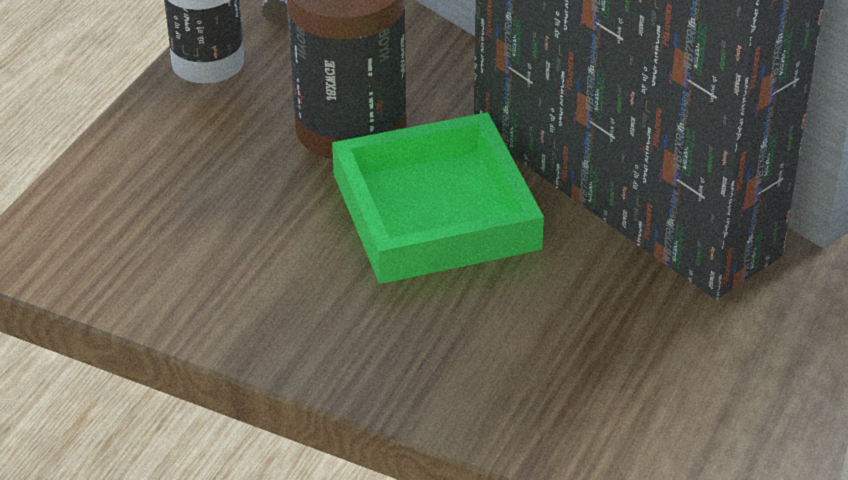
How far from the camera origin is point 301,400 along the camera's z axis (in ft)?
2.974

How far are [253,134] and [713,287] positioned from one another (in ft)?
0.910

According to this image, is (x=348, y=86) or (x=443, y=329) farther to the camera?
(x=348, y=86)

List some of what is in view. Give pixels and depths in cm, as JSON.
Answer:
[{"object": "tray", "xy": [436, 197], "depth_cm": 101.3}]

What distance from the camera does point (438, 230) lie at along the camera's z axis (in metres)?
0.963

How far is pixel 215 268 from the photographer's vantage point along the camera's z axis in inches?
38.44

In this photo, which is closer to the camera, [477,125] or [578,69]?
[578,69]

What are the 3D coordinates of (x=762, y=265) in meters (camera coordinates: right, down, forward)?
(0.174, 0.013, 0.970)

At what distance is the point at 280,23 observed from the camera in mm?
1136

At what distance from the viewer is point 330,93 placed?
101.1cm

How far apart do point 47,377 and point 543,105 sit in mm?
1323

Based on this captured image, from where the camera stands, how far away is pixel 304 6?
983mm

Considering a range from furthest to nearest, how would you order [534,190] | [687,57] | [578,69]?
[534,190] → [578,69] → [687,57]

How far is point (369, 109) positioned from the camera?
3.346ft

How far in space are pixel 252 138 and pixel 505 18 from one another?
0.544 ft

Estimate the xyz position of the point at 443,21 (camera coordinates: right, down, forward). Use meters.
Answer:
(0.012, -0.132, 1.139)

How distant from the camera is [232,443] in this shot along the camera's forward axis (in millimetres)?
2120

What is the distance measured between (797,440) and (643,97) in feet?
0.598
